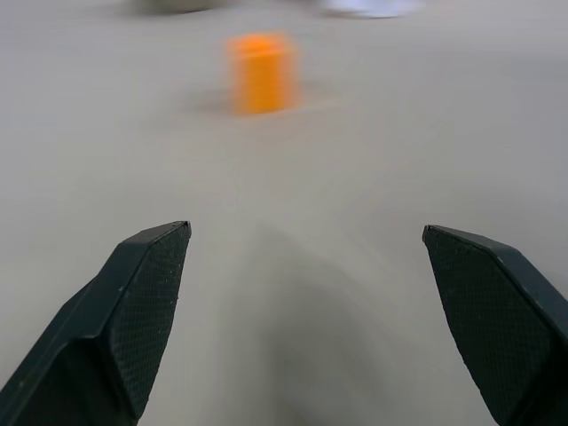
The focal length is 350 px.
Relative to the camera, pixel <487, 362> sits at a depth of 71 millimeters.
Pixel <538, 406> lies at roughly 60 millimeters from the camera.
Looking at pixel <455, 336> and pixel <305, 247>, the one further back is pixel <305, 247>.
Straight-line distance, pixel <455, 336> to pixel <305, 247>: 67 millimeters.
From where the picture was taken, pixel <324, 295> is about 120 millimeters away.
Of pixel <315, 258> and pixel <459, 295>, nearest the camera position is pixel <459, 295>.
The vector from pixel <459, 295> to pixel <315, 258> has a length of 59 millimeters.
